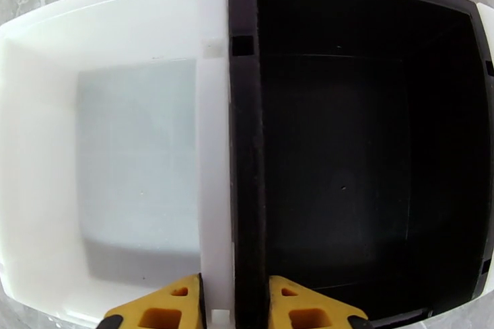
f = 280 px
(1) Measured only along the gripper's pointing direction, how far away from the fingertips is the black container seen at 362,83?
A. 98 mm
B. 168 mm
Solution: A
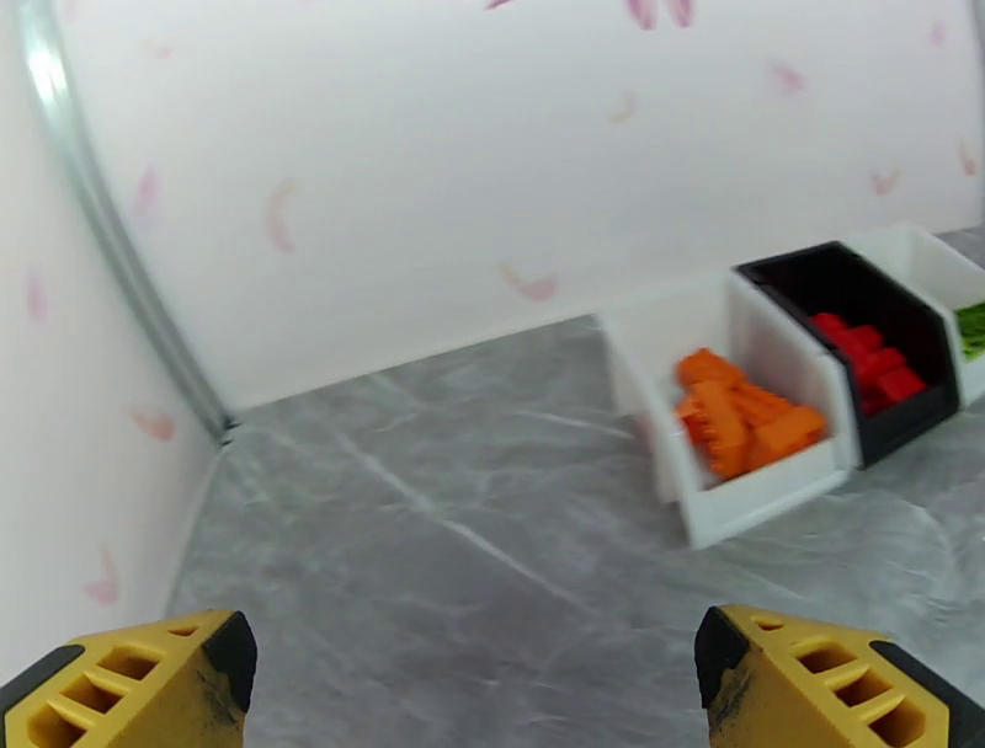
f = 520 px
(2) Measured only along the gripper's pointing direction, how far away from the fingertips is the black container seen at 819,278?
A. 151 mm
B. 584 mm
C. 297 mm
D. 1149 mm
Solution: C
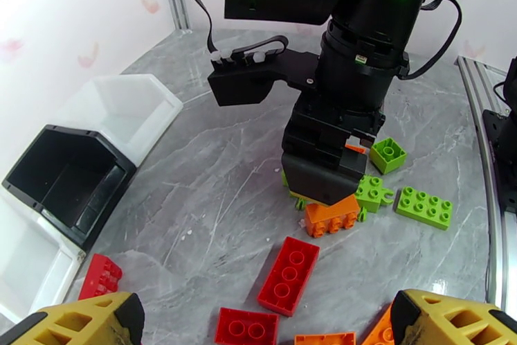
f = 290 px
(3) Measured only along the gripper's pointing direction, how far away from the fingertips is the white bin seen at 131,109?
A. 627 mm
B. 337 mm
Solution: B
